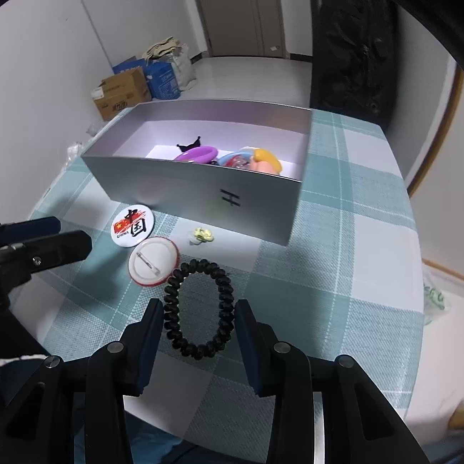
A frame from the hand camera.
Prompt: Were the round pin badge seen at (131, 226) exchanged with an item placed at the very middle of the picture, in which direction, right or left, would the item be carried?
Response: left

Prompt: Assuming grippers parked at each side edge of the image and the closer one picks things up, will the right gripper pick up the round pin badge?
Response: no

